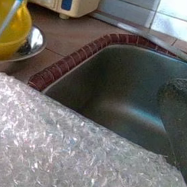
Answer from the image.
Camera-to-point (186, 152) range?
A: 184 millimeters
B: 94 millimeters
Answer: B
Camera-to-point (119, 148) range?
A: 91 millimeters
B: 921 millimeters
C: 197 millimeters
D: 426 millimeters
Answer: C
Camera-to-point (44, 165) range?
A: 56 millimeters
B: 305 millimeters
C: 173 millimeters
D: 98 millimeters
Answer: C
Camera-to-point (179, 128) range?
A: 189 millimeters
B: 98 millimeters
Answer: B
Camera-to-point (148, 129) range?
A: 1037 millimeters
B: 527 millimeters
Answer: B
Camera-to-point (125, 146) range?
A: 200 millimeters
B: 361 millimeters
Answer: A
